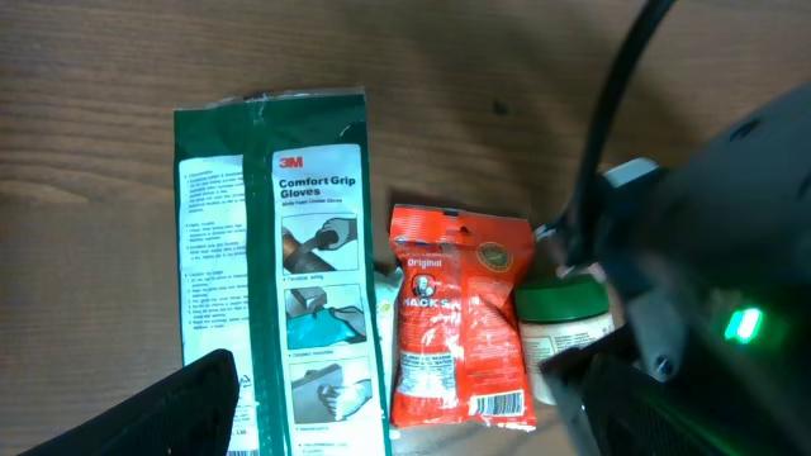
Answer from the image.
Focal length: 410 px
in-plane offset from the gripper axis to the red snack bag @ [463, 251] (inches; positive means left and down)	[-1.6, 3.0]
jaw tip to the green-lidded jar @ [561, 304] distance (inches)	8.4
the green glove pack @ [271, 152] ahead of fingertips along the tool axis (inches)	8.1
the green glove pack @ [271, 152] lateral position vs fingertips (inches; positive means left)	3.7
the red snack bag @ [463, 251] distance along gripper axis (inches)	7.6
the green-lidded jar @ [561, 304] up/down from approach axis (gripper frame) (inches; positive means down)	3.9
